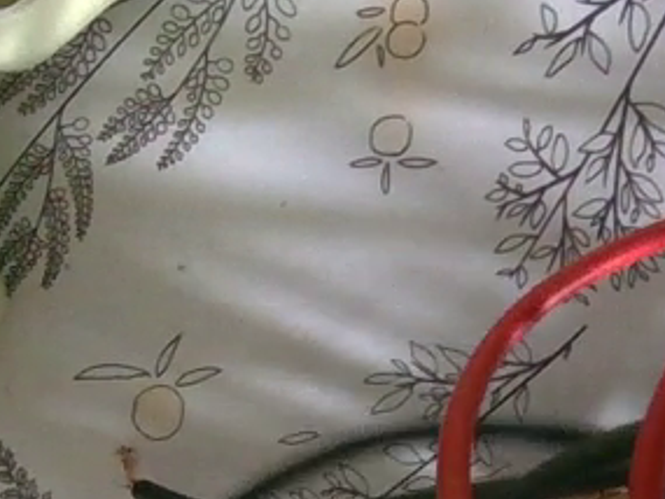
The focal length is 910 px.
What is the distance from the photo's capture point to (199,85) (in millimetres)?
129

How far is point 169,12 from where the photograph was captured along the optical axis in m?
0.129

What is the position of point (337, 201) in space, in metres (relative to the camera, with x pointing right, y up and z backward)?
(0.001, 0.006, -0.124)

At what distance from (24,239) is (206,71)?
0.123 feet

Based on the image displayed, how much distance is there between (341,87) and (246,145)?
0.051 ft

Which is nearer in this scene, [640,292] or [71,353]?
[640,292]

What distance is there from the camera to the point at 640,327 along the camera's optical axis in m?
0.114

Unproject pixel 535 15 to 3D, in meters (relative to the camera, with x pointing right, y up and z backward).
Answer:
(0.026, 0.030, -0.116)

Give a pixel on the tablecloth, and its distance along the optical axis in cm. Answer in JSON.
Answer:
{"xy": [346, 173], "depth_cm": 12.4}

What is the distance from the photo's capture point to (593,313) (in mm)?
116

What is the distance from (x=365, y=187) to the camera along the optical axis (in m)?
0.123

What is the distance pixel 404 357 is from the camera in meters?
0.123

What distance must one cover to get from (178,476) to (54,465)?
0.78 inches

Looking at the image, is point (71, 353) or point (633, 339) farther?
point (71, 353)

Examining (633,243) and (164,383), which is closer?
(633,243)

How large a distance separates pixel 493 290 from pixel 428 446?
0.076 feet

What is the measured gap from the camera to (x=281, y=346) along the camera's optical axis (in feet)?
0.419

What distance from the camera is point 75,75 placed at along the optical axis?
5.27 inches
